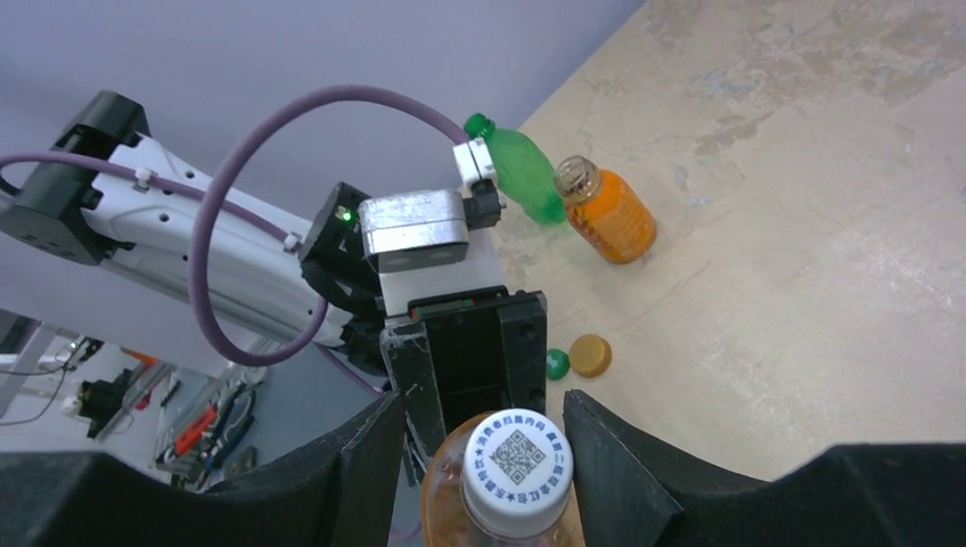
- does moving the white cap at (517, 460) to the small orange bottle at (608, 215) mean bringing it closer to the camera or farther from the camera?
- Farther
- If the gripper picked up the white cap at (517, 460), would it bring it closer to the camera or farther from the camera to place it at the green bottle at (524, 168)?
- Farther
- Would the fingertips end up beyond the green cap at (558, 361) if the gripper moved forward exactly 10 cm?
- No
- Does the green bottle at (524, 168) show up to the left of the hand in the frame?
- No
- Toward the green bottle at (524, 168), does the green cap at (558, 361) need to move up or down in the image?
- Up
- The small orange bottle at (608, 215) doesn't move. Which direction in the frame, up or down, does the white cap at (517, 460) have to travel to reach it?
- Up
